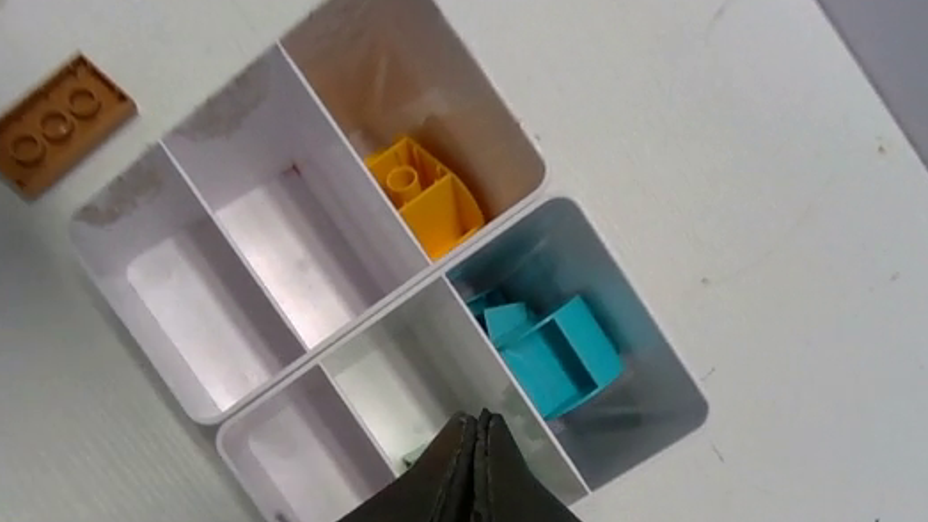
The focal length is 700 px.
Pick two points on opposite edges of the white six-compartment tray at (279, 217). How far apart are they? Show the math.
Physical span ≈ 14.7 cm
Opposite edges: (209, 425), (540, 192)
Span in the image = √((540 − 209)² + (425 − 192)²) = 405 px
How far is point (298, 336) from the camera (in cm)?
33.1
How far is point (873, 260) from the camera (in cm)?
42.3
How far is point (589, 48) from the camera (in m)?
0.392
